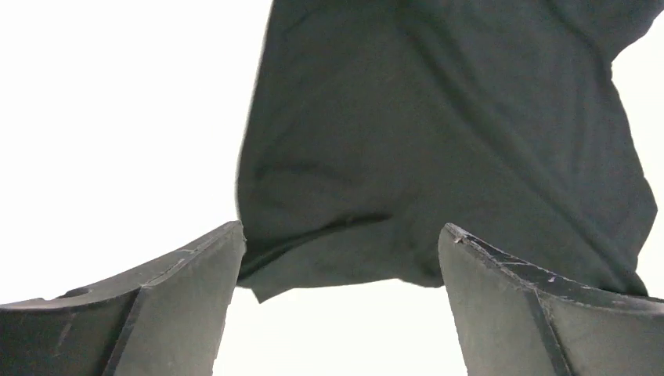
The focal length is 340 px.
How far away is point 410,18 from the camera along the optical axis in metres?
0.30

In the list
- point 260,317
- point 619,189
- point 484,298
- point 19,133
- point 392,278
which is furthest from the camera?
point 619,189

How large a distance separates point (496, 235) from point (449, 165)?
0.10 metres

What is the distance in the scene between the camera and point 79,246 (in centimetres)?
23.1

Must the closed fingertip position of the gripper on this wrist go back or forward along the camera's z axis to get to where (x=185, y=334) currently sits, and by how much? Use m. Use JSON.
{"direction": "back", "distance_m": 0.054}

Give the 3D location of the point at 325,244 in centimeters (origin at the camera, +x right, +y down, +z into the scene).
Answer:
(-1.1, 5.0, 29.6)

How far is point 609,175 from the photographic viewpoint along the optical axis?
425mm

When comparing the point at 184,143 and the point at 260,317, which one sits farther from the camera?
the point at 260,317

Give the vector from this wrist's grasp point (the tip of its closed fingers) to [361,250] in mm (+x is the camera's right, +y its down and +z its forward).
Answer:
(22, 38, 161)

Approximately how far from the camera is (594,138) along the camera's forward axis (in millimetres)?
405

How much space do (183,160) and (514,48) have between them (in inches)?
13.16

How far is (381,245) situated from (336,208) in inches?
2.34

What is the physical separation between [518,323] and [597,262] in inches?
18.34

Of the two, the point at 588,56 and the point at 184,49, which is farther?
the point at 588,56

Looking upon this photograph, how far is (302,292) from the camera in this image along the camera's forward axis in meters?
0.30

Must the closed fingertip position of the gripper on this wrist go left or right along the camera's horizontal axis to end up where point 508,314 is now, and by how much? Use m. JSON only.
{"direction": "right", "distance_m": 0.044}

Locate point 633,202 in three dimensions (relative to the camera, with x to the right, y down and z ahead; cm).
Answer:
(39.9, 2.0, 45.1)

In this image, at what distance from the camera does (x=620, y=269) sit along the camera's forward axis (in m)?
0.45

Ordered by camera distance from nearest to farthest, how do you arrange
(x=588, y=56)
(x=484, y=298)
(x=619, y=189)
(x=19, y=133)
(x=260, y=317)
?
(x=484, y=298)
(x=19, y=133)
(x=260, y=317)
(x=588, y=56)
(x=619, y=189)

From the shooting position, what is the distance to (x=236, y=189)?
264 millimetres

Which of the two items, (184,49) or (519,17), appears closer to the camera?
(184,49)

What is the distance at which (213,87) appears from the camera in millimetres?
249

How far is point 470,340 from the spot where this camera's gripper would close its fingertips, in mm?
66

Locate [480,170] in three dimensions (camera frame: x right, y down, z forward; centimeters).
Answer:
(14.7, -1.8, 34.8)

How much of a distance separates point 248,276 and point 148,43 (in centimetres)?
18.7

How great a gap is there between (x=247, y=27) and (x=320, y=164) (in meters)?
0.12

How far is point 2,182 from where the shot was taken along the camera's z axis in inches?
8.40
